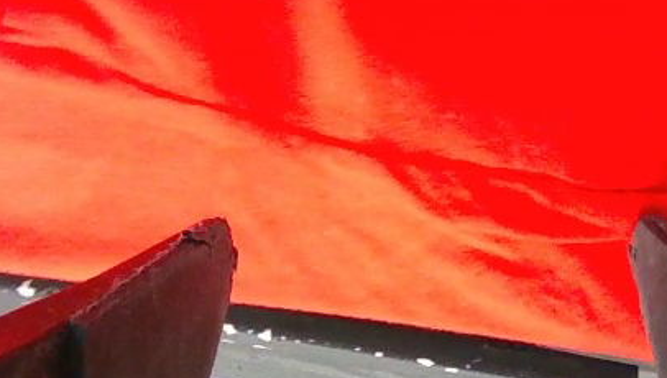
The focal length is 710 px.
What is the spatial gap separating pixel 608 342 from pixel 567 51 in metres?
0.088

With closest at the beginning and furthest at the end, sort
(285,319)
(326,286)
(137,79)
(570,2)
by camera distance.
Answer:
1. (570,2)
2. (137,79)
3. (326,286)
4. (285,319)

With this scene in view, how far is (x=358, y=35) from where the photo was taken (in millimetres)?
148

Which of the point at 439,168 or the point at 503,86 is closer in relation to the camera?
the point at 503,86

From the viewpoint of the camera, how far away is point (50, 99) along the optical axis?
19.9 cm

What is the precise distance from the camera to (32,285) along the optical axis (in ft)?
0.945

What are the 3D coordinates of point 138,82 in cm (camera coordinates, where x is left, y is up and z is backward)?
(4.7, 2.6, -18.1)

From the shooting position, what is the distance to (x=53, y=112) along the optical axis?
202 mm

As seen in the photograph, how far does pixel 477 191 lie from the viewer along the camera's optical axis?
0.548 feet

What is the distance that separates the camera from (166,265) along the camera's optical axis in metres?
0.118

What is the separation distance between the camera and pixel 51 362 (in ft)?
0.284

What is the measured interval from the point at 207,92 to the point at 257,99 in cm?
1.3

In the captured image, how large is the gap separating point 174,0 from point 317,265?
0.086 meters

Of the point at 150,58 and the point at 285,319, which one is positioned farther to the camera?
the point at 285,319

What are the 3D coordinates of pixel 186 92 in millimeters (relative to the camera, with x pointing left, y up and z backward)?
(35, 24, -177)

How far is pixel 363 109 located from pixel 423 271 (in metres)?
0.055

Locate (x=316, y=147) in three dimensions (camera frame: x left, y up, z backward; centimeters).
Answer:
(0.4, 1.0, -17.5)

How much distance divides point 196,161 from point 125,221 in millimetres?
43

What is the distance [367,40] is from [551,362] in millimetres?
128

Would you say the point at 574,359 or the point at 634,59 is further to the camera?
the point at 574,359

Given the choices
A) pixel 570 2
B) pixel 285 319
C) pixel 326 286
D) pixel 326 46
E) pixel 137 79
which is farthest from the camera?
pixel 285 319

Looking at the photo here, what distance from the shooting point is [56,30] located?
173 mm

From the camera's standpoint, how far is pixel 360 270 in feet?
0.668
